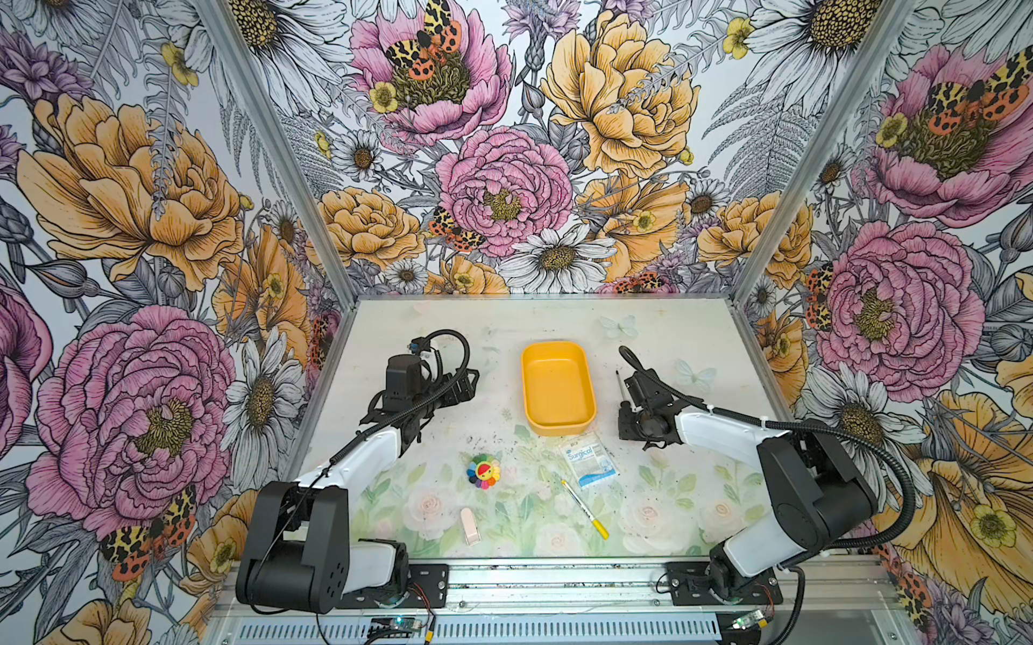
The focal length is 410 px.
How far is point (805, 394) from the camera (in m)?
0.993
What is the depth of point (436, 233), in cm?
110.6
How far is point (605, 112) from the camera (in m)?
0.880
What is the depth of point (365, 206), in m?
1.040
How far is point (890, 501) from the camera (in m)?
0.764
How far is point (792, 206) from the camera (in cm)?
101.5
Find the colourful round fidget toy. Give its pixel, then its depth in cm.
(483, 471), 88.1 cm
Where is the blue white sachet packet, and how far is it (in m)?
(590, 465), 0.905 m
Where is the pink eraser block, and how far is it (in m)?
(467, 517), 0.805 m
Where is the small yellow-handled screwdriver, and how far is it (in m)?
(600, 530), 0.816 m
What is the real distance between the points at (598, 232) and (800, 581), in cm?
85.4
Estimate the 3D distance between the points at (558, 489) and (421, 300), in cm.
69.3
